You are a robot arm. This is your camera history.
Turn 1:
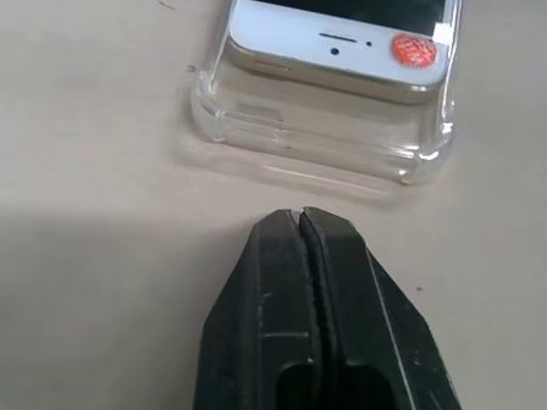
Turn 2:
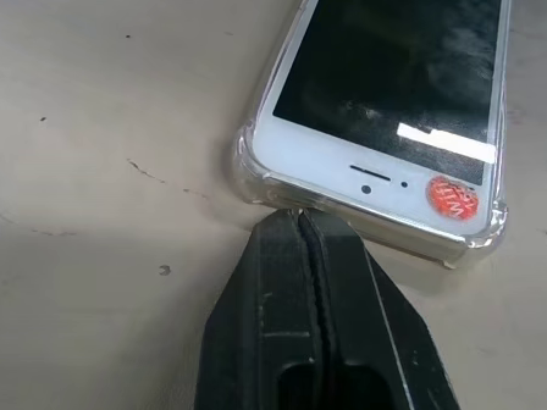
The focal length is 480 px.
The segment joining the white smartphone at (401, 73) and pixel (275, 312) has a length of 0.08 m.
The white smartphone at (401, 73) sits 0.12 m from the camera.
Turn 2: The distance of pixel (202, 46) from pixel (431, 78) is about 0.06 m.
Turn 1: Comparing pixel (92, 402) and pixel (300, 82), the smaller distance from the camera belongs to pixel (92, 402).
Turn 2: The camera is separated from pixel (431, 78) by 0.12 m.
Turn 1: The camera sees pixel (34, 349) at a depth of 0.09 m.
